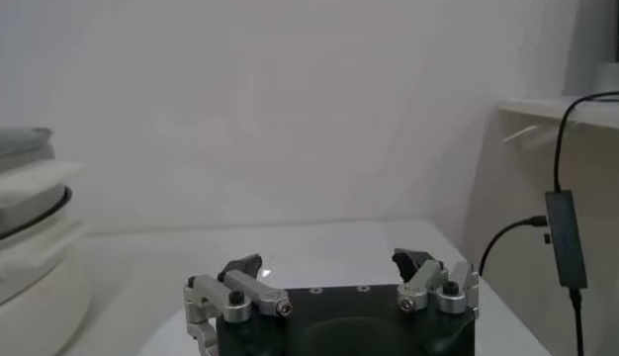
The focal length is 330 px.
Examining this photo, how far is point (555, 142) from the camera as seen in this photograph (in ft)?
1.575

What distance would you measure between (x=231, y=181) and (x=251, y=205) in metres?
0.058

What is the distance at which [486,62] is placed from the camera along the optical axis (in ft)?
1.754

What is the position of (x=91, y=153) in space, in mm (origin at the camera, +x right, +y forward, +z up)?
(-385, 572, 43)

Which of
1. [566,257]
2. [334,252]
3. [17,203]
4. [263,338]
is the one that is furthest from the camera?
[334,252]

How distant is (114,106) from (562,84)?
758 millimetres

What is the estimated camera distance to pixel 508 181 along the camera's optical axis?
1.946 ft

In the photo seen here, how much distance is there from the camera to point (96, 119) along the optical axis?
553 mm

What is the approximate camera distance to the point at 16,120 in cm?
55.2

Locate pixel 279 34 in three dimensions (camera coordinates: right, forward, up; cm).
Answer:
(-4.8, 51.5, 22.6)

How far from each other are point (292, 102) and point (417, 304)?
452 mm

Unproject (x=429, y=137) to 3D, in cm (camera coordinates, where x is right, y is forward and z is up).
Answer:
(21.2, 57.4, 7.1)

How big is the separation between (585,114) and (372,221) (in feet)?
1.168

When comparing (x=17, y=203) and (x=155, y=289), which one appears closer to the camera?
(x=17, y=203)

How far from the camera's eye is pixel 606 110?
1.154ft

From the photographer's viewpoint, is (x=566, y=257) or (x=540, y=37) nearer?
(x=566, y=257)

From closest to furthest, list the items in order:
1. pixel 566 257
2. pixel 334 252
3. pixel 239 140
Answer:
pixel 566 257
pixel 334 252
pixel 239 140

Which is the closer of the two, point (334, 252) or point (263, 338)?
point (263, 338)

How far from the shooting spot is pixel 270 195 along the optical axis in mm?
606

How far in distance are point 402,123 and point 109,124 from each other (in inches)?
19.88

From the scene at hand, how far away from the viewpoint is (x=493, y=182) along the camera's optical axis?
597mm

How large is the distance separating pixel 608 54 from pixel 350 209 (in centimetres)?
49.7

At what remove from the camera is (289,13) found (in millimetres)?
506
